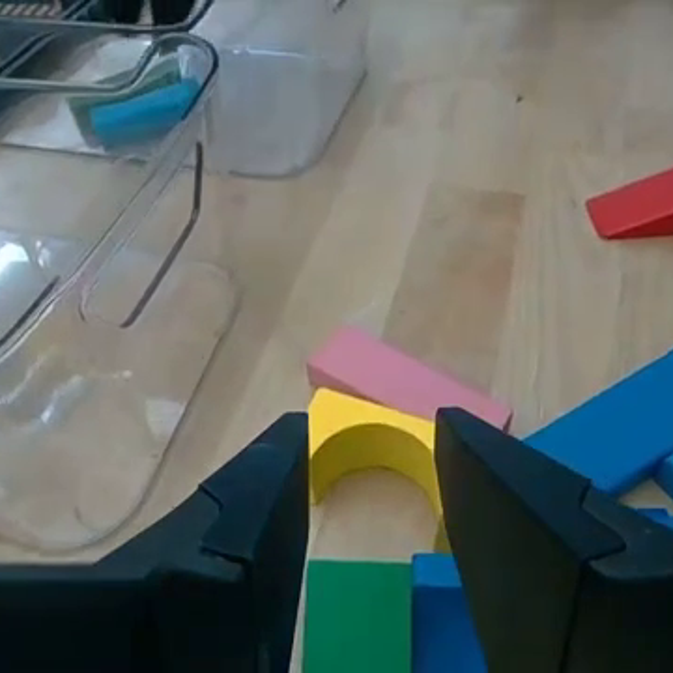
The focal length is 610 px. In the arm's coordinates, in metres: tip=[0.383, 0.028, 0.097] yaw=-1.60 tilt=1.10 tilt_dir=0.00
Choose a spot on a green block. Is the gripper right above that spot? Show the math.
Green block: at (354, 608)
Going straight down, the gripper lands at: (370, 599)
Gap right in the picture ~ -0.004 m
Gap up in the picture ~ -0.002 m
Picture right, in the arm's axes = (cos(yaw), sin(yaw)) = (cos(-1.60), sin(-1.60)) = (-0.029, -1.000)
Picture up, in the arm's axes = (-sin(yaw), cos(yaw)) = (1.000, -0.029)
Move = gap right * picture right + gap up * picture up = -0.004 * (-0.029, -1.000) + (-0.002) * (1.000, -0.029) = (-0.002, 0.004) m
New position = tip + move = (0.383, 0.028) + (-0.002, 0.004) = (0.381, 0.032) m
Distance to move = sqrt((-0.002)**2 + 0.004**2) = 0.004 m
Lined up (within 0.02 m)? 0.004 < 0.02, so yes
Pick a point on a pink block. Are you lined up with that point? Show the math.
Pink block: at (406, 380)
Going straight down, the gripper lands at: (370, 599)
Gap right in the picture ~ 0.019 m
Gap up in the picture ~ 0.079 m
Picture right, in the arm's axes = (cos(yaw), sin(yaw)) = (cos(-1.60), sin(-1.60)) = (-0.029, -1.000)
Picture up, in the arm's axes = (-sin(yaw), cos(yaw)) = (1.000, -0.029)
Move = gap right * picture right + gap up * picture up = 0.019 * (-0.029, -1.000) + 0.079 * (1.000, -0.029) = (0.078, -0.021) m
New position = tip + move = (0.383, 0.028) + (0.078, -0.021) = (0.461, 0.007) m
Distance to move = sqrt(0.078**2 + (-0.021)**2) = 0.081 m
Lined up (within 0.02 m)? 0.081 >= 0.02, so no
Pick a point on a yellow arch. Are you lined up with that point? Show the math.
Yellow arch: at (369, 449)
Going straight down, the gripper lands at: (370, 599)
Gap right in the picture ~ 0.003 m
Gap up in the picture ~ 0.052 m
Picture right, in the arm's axes = (cos(yaw), sin(yaw)) = (cos(-1.60), sin(-1.60)) = (-0.029, -1.000)
Picture up, in the arm's axes = (-sin(yaw), cos(yaw)) = (1.000, -0.029)
Move = gap right * picture right + gap up * picture up = 0.003 * (-0.029, -1.000) + 0.052 * (1.000, -0.029) = (0.052, -0.005) m
New position = tip + move = (0.383, 0.028) + (0.052, -0.005) = (0.435, 0.023) m
Distance to move = sqrt(0.052**2 + (-0.005)**2) = 0.052 m
Lined up (within 0.02 m)? 0.052 >= 0.02, so no
